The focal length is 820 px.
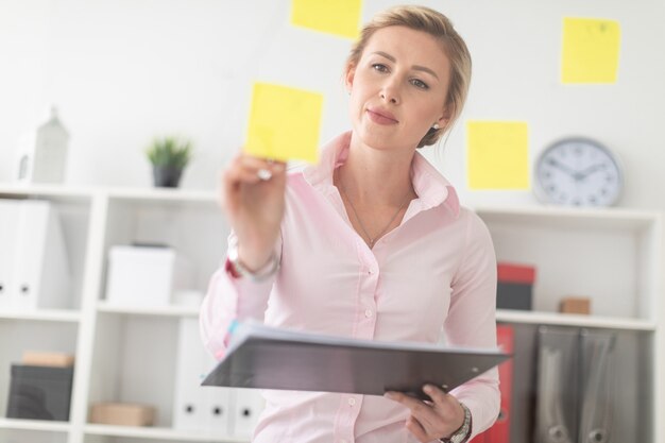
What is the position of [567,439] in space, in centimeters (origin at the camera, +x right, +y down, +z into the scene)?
(65, 60, 225)

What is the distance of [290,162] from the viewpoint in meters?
1.44

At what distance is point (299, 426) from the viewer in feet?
3.25

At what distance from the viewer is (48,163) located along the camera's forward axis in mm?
2514

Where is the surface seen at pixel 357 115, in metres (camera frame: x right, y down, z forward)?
(0.03, -0.13, 1.03)

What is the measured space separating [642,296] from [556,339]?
0.94 feet

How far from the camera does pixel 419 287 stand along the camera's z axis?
102cm

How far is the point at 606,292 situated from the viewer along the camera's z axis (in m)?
2.40

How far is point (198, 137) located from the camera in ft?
8.26

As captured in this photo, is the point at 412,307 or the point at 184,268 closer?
the point at 412,307

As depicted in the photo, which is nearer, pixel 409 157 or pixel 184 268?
pixel 409 157

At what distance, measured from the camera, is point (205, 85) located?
243 cm

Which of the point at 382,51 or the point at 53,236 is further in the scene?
the point at 53,236

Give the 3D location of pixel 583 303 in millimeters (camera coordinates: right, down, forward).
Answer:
(715, 233, 2334)

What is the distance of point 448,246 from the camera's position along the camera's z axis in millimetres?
1078

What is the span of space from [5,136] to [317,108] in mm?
1856

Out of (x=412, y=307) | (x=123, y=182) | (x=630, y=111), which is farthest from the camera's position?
(x=123, y=182)

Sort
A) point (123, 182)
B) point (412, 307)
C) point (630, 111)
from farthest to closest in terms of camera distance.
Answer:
point (123, 182) > point (630, 111) > point (412, 307)

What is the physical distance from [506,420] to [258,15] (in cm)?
124

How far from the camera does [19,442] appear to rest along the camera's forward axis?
6.73ft

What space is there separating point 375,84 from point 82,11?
149 cm

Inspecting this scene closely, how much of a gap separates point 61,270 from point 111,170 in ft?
1.27

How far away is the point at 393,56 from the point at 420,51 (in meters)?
0.04
